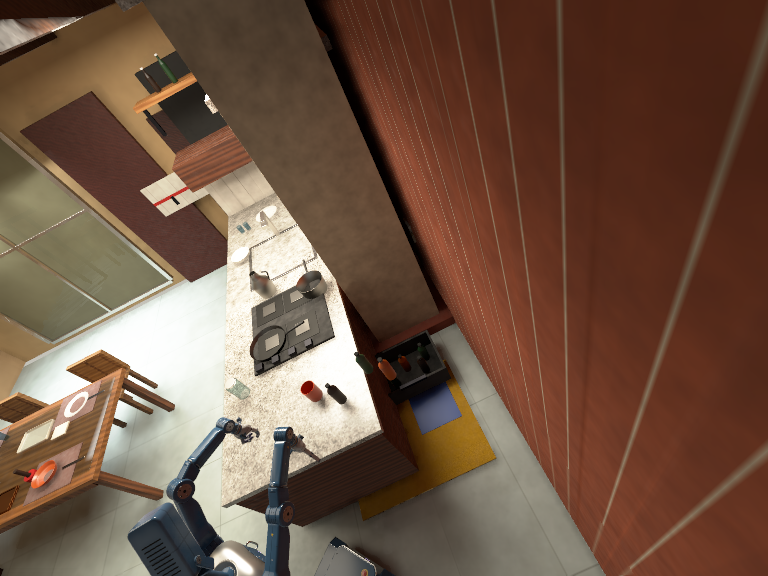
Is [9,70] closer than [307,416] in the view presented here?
No

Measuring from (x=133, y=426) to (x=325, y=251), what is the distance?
3455 millimetres

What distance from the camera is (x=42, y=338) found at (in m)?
5.71

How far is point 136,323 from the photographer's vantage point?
5.69 meters

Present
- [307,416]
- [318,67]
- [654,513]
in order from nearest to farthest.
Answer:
[654,513] → [318,67] → [307,416]

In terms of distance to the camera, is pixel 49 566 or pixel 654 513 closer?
pixel 654 513

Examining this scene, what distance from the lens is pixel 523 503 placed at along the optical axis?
2517 millimetres

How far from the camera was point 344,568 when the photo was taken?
241.7 cm

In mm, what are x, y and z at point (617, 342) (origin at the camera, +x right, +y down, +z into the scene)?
(408, 95, 653)

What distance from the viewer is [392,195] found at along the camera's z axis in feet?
11.62

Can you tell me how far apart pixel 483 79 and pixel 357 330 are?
8.875 feet

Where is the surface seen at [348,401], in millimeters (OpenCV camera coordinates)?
(-229, 733, 2414)

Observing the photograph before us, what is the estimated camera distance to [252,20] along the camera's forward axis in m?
1.78

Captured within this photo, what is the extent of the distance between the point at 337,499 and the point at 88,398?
2.72 meters

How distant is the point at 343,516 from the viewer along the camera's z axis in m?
2.88

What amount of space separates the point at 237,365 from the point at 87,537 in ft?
8.24

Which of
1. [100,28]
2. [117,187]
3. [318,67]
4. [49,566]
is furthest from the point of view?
[117,187]

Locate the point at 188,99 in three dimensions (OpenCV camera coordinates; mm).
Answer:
(-2245, -2164, 4289)

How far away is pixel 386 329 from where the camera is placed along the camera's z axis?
354.2cm

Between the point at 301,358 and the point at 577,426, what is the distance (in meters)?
2.03

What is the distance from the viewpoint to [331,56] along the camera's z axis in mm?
2802

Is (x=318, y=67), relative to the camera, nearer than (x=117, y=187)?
Yes

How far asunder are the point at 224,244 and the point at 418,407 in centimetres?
397.6
